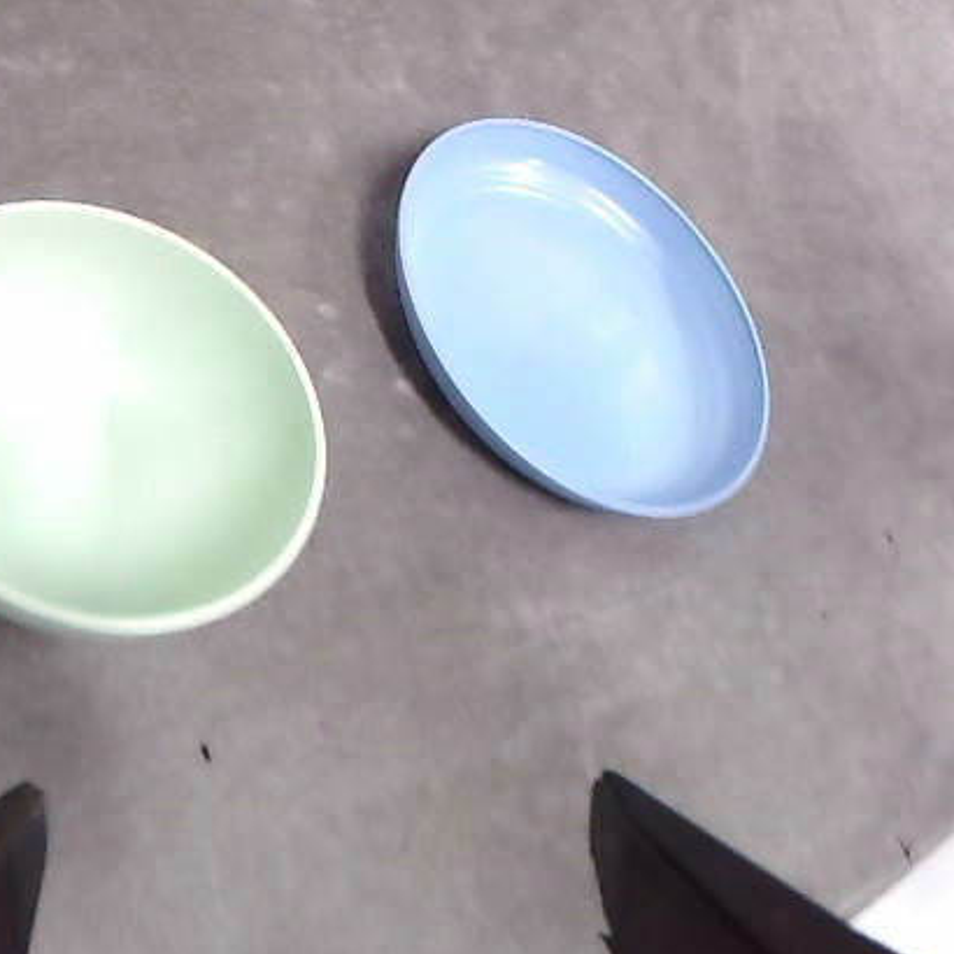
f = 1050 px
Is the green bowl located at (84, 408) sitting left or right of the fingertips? left
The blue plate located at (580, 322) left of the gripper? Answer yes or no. no
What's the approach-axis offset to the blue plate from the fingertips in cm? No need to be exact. 40
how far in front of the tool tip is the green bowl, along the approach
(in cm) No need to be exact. 24
